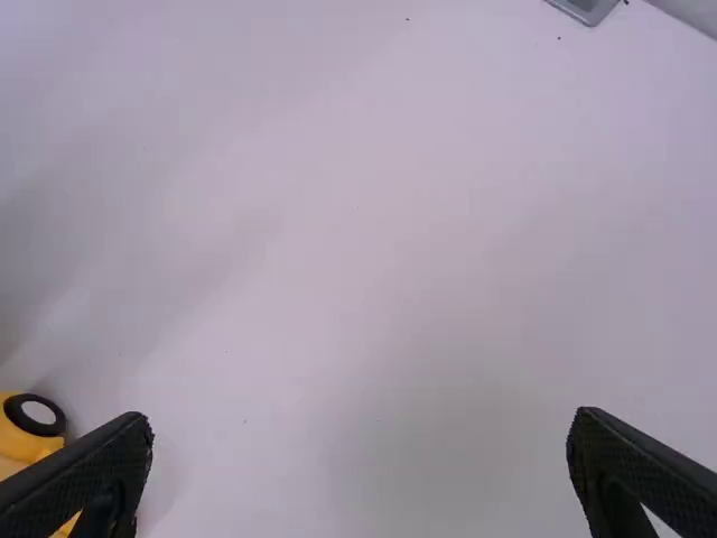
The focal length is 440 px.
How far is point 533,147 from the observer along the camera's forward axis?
22.9 centimetres

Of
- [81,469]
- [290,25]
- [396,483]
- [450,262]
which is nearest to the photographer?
[81,469]

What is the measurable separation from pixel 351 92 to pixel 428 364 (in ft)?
0.51

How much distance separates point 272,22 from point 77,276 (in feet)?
0.61

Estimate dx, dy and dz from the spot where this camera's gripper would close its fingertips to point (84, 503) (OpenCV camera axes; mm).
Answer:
(-48, 4, -21)

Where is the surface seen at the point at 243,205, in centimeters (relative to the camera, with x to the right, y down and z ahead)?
(-6.3, -3.7, 24.0)

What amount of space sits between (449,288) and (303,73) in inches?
5.95

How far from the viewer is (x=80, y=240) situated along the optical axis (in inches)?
9.69

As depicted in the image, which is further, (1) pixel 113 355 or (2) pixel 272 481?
(1) pixel 113 355

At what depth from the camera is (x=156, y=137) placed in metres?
0.26

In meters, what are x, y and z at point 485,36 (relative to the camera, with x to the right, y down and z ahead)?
(0.072, -0.135, 0.248)

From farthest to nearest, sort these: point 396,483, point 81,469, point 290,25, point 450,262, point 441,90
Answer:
point 290,25 → point 441,90 → point 450,262 → point 396,483 → point 81,469

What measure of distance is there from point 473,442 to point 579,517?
0.174 feet

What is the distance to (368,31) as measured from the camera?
0.843ft

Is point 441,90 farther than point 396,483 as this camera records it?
Yes

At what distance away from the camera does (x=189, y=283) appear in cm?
23.3

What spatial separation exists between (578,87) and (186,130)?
0.723 ft

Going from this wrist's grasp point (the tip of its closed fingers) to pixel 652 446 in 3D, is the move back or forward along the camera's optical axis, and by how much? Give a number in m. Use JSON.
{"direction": "back", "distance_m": 0.023}

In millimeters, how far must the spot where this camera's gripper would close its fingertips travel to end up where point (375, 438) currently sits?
118

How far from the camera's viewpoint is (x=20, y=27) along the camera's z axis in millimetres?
286

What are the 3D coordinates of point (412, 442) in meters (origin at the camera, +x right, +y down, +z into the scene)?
(0.024, 0.078, 0.203)

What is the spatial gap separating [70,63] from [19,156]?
0.07m

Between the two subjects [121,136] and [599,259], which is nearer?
[599,259]

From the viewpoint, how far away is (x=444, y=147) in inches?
9.24

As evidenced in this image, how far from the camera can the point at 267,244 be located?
0.23m

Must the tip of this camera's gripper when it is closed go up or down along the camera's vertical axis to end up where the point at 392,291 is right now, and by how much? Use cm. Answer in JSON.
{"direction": "up", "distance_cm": 2.6}

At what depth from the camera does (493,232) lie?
221 millimetres
